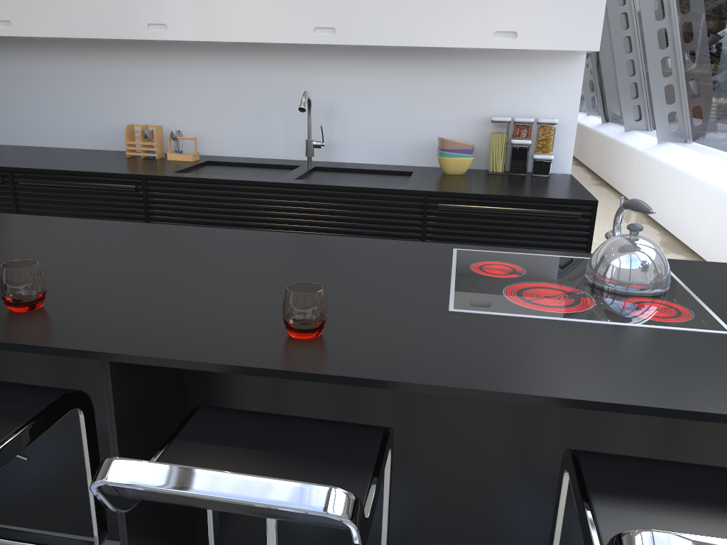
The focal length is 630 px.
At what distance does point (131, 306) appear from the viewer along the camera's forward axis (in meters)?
1.47

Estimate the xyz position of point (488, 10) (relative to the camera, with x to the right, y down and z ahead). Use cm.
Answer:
(63, -131, 316)

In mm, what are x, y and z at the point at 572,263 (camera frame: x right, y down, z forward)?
(632, -27, 1904)

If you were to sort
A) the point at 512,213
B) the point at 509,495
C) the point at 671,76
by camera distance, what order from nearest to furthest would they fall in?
the point at 509,495 → the point at 512,213 → the point at 671,76

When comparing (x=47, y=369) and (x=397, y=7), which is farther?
(x=397, y=7)

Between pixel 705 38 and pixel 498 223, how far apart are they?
4321mm

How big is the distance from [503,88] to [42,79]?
2.87 meters

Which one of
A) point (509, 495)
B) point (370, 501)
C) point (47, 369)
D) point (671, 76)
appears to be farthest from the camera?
point (671, 76)

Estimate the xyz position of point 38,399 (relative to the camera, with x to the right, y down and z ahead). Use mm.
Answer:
(-657, 258, 1274)

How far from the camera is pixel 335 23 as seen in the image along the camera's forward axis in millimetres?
3294

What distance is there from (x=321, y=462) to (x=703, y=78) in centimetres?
647

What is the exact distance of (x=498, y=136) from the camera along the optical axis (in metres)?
3.51

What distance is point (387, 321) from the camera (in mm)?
1426

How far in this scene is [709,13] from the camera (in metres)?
5.68

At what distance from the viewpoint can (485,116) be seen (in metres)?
3.64

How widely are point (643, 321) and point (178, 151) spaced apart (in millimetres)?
3026

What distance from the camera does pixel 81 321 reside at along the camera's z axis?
1373mm

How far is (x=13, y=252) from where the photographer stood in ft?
6.05

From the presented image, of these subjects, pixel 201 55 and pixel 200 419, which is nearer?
pixel 200 419

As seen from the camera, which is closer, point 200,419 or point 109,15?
point 200,419

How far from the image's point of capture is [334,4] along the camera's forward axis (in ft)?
10.7

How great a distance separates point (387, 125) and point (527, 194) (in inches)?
43.4

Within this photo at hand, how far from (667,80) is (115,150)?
5.79 meters
